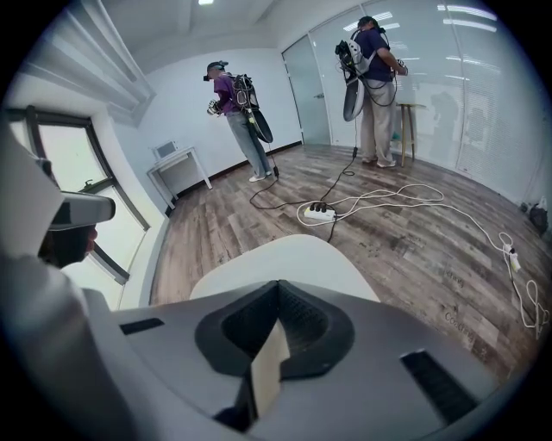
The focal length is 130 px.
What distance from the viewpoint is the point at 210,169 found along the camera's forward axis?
7.763ft

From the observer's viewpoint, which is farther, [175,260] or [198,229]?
[198,229]

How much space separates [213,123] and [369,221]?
2.827m

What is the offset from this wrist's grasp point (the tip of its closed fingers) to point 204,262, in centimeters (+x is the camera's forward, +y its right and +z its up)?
(69.1, -48.7, -26.6)

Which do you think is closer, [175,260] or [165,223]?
[175,260]

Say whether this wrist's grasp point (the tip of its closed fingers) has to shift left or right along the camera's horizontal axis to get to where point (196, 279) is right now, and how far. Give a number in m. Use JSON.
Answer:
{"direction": "left", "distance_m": 0.501}

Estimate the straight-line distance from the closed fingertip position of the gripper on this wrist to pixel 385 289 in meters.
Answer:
0.594

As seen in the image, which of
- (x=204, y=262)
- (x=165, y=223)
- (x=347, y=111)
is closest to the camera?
(x=204, y=262)

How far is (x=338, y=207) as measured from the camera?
0.875 metres

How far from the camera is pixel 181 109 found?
160.9 cm

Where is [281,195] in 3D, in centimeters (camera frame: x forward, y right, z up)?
(121.5, 4.5, 19.0)

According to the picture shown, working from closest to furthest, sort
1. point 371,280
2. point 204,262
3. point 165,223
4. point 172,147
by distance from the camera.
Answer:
point 371,280
point 204,262
point 165,223
point 172,147

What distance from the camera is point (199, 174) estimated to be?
90.83 inches

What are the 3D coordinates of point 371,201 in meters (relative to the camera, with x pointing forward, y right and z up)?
(0.824, 0.690, 0.109)

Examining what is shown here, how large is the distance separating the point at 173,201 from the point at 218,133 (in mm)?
1573

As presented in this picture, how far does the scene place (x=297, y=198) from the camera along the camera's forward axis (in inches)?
43.79

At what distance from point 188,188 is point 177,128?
3.817 ft

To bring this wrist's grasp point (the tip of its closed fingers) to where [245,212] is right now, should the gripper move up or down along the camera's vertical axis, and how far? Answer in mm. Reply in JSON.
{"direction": "up", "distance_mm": 86}

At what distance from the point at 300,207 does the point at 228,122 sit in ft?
4.189

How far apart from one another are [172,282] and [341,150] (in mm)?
2725

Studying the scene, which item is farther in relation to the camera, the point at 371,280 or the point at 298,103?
the point at 298,103

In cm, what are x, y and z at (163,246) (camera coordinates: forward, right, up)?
(108.6, -118.5, -32.3)

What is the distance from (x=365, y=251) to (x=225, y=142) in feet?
9.131

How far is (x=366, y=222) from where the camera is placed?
69.7 centimetres

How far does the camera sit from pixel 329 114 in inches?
78.82

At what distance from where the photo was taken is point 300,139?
9.901 ft

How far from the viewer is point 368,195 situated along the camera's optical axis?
886mm
